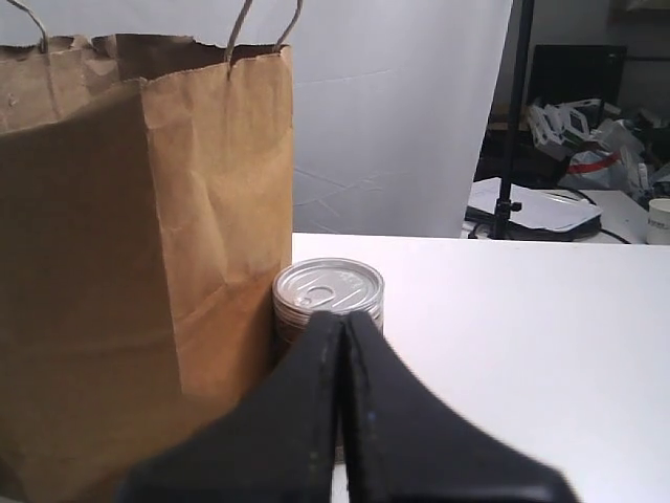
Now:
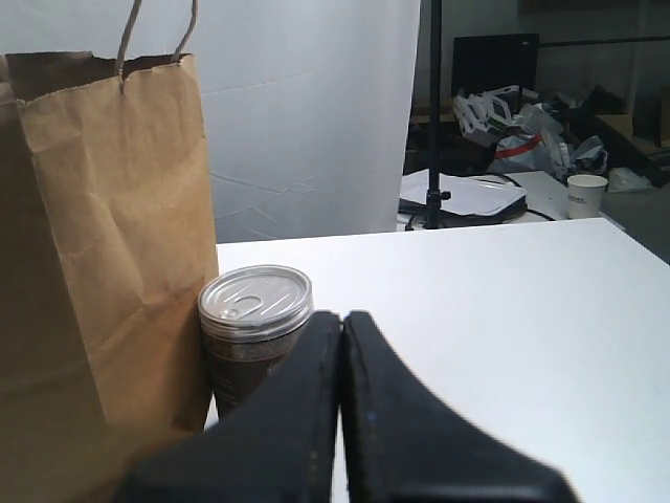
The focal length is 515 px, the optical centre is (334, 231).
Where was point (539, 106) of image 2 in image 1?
[621, 122]
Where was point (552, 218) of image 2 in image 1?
[627, 241]
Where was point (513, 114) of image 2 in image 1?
[591, 129]
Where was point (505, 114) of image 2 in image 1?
[582, 128]
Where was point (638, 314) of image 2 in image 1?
out of view
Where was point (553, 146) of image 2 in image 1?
[631, 165]
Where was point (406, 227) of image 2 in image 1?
[470, 235]
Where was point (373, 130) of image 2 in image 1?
[446, 133]
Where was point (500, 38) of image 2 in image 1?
[586, 48]
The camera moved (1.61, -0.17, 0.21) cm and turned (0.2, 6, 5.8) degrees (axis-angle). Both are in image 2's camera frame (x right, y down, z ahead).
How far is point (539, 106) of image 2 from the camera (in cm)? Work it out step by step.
In image 1: (621, 122)
Lens distortion: small
With the camera's turn undone = (621, 122) rotated by (-0.2, -6, -5.8) degrees = (542, 105)
Shift in x = 542 − 539 = 3 px, too small to triangulate
Estimated depth ≈ 321.1 cm
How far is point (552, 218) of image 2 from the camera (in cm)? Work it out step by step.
In image 1: (627, 241)
Lens distortion: small
With the camera's turn undone = (627, 241) rotated by (-0.2, -6, -5.8) degrees = (559, 217)
Shift in x = 559 − 552 = 7 px, too small to triangulate
Estimated depth ≈ 110.0 cm
